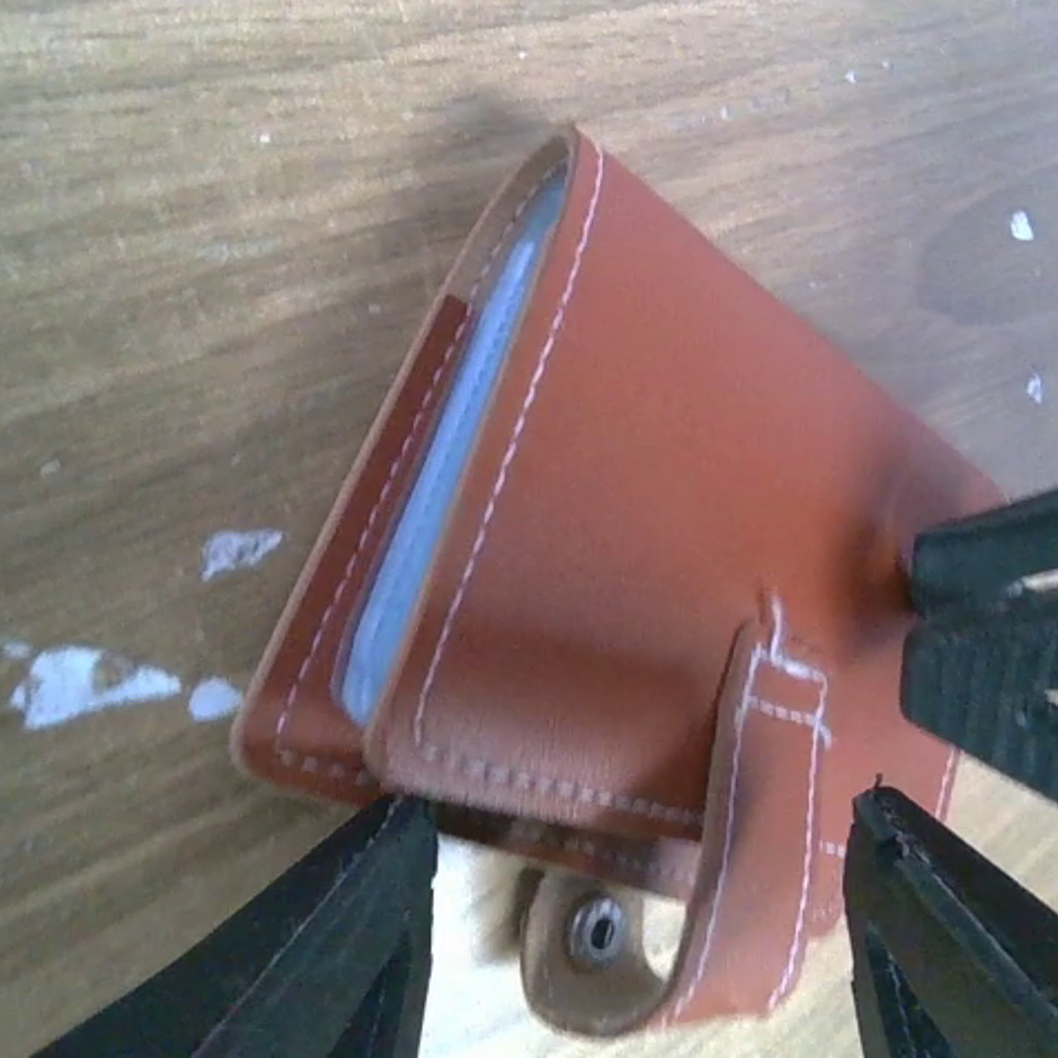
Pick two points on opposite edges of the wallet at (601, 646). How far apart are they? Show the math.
Real size ≈ 8.1 cm
Edge pixels: (449, 830), (844, 355)
Size in the image = √((844 - 449)² + (830 - 355)²) = 618 px
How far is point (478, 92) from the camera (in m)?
0.10
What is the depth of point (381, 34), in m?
0.10
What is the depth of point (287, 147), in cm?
9.3
